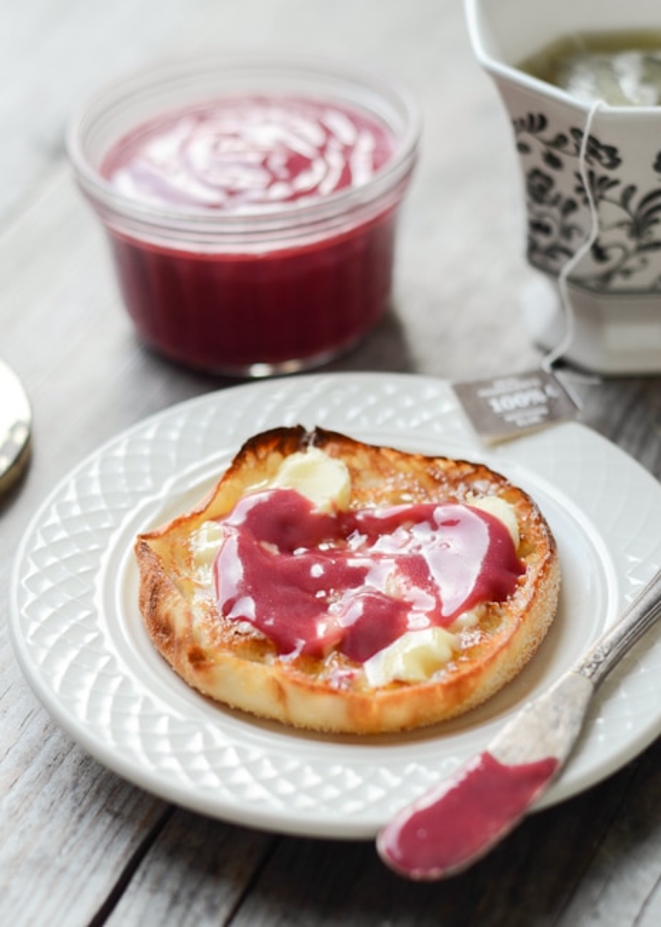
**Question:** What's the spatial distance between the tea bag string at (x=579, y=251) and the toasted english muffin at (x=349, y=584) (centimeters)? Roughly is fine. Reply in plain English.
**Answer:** Looks like 14 cm.

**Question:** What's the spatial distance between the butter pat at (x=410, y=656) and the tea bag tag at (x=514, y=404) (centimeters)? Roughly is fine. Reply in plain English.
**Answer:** Looks like 11 cm.

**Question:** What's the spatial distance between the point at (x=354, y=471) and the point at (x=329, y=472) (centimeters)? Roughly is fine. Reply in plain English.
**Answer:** Looks like 1 cm.

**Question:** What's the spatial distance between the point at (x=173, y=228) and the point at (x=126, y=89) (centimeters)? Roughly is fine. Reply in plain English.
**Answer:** Looks like 8 cm.

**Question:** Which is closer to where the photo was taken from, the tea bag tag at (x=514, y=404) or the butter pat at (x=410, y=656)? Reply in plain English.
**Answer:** the butter pat

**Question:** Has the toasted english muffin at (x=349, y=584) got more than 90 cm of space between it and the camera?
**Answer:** No

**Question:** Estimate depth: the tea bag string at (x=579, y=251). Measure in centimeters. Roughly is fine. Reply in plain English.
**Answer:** Estimated at 49 cm.

